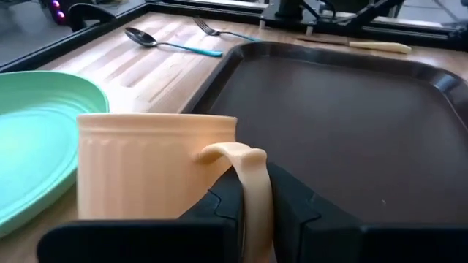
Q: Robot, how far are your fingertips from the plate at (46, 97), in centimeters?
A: 33.0 cm, roughly.
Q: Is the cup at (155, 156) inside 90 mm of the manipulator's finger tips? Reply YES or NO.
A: YES
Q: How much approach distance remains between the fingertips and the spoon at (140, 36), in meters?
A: 0.391 m in the pointing direction.
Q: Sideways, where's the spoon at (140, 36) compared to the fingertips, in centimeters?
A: 19.4 cm to the left.
